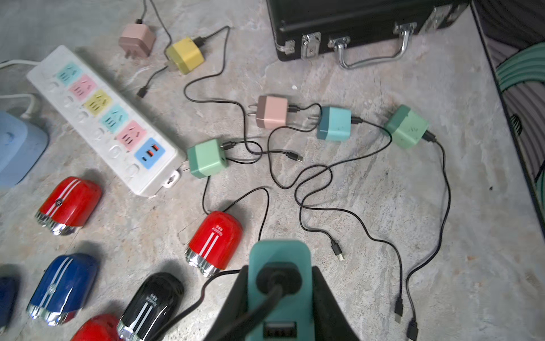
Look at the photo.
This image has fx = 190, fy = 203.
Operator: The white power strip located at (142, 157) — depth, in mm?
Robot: 269 mm.
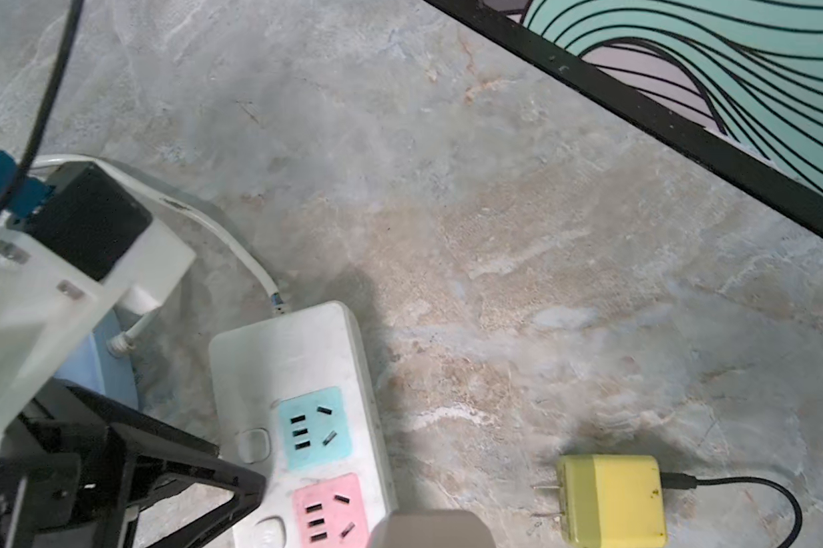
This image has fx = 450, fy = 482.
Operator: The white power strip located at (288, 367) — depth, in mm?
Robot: 235 mm.
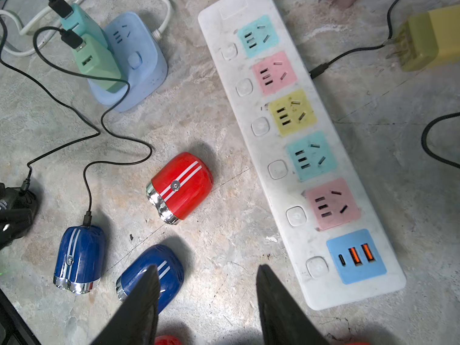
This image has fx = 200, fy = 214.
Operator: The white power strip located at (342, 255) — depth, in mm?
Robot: 173 mm.
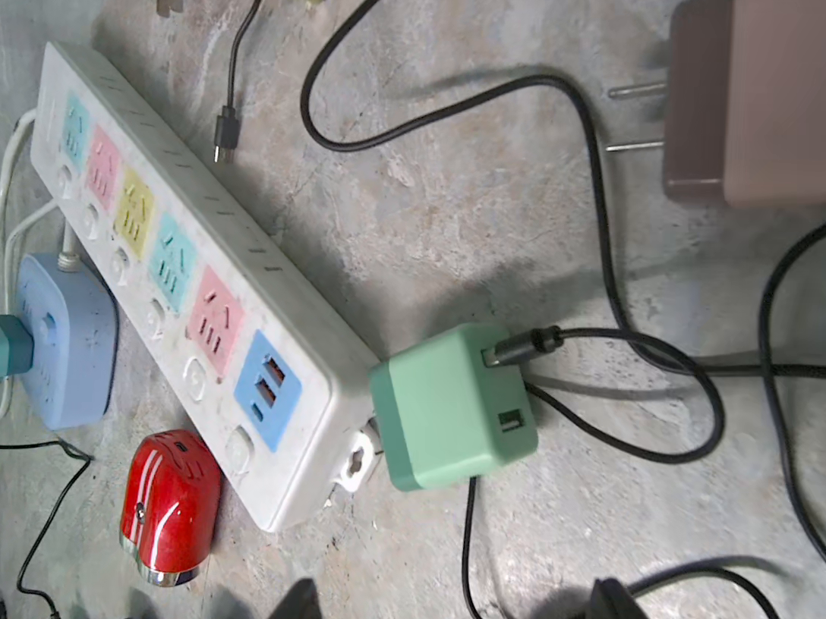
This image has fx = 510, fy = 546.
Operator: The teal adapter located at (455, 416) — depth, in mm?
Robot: 149 mm.
